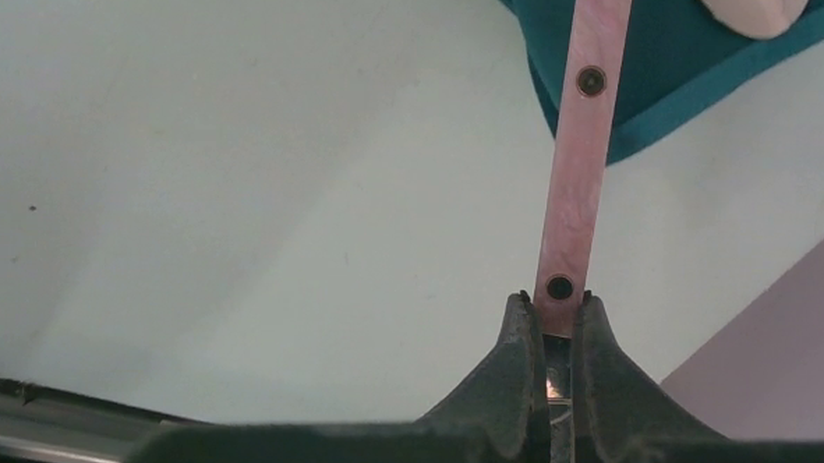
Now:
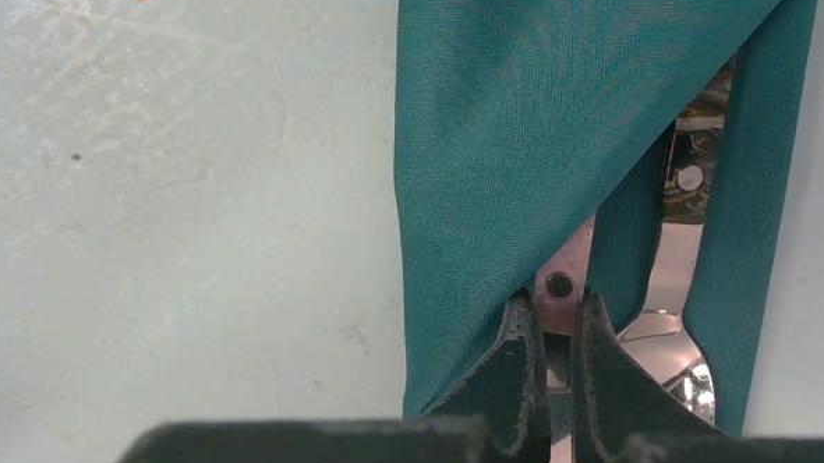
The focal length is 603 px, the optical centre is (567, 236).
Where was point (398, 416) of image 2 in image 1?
[474, 5]
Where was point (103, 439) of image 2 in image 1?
[194, 128]
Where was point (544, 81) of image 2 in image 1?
out of view
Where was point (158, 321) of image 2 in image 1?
out of view
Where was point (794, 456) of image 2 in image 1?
on the gripper
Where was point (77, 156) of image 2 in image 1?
out of view
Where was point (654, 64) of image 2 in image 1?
out of view
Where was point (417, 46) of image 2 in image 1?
out of view
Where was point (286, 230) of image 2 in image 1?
out of view
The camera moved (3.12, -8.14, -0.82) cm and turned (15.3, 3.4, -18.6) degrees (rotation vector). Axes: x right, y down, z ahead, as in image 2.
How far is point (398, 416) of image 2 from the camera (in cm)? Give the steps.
Same point in image 1: (474, 5)
Lens distortion: small
With the camera's turn undone = (474, 5) rotated by (-15.3, -3.4, 18.6) degrees = (494, 151)
Disparity in y = 151 - 416 = -265 px
Pixels from centre = 151 - 236 = -85 px
Depth = (focal length * move down - pixels from centre * move ahead) / disparity = (603 * (-8.14) - (-85) * (-0.82)) / (-265) = (-4908.42 - 69.7) / (-265) = -4978.12 / (-265) = 18.8 cm
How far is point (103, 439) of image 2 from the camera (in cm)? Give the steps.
Same point in image 1: (194, 128)
Lens distortion: small
With the camera's turn undone = (194, 128) rotated by (-15.3, -3.4, 18.6) degrees = (187, 168)
Disparity in y = 168 - 439 = -271 px
Pixels from centre = 168 - 236 = -68 px
Depth = (focal length * move down - pixels from centre * move ahead) / disparity = (603 * (-8.14) - (-68) * (-0.82)) / (-271) = (-4908.42 - 55.76) / (-271) = -4964.18 / (-271) = 18.3 cm
